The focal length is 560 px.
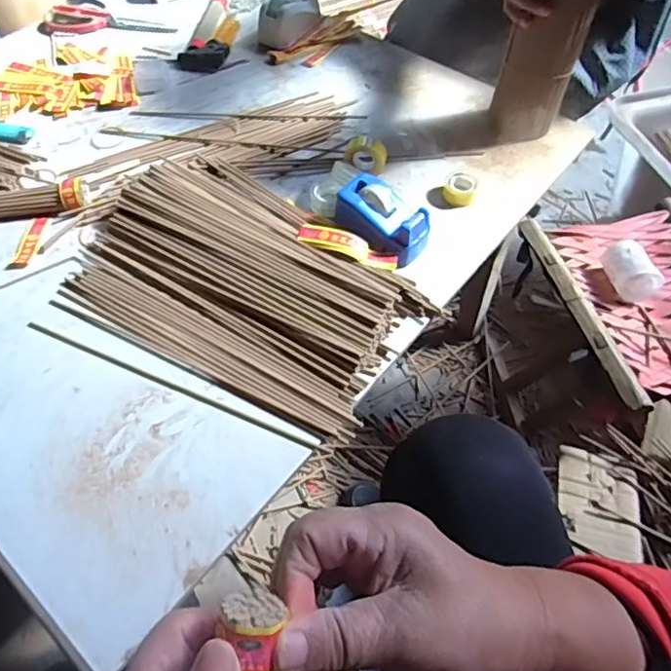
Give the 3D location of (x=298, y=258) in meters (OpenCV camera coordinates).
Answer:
(-0.038, -0.078, 0.561)

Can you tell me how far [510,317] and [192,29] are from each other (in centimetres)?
74.4

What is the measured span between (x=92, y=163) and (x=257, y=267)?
28.0 centimetres

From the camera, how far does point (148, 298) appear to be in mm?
556

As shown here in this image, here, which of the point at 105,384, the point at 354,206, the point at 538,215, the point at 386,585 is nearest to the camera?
the point at 386,585

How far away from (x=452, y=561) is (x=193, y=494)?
0.269 metres

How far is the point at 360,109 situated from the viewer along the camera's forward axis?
0.732 m

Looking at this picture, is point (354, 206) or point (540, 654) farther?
point (354, 206)

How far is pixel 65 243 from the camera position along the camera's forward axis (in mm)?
590

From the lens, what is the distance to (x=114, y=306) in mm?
552

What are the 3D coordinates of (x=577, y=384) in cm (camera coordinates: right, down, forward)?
(39.4, 7.6, 93.6)

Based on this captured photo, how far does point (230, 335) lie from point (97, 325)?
0.424 ft

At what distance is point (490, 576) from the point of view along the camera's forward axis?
0.840 ft

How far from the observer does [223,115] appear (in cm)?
72.2

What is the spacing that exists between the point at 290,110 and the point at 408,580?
2.093ft

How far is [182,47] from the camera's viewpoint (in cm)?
79.4

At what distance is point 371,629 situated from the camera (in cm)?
22.8

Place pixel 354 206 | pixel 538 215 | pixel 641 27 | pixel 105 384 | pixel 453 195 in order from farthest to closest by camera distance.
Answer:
pixel 538 215 → pixel 641 27 → pixel 453 195 → pixel 354 206 → pixel 105 384

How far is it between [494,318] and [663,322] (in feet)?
1.181

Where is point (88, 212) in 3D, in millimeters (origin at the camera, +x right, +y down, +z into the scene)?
(-278, -138, 617)

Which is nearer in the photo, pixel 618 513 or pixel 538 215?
pixel 618 513

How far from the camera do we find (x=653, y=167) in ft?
2.881

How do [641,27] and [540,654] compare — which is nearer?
[540,654]
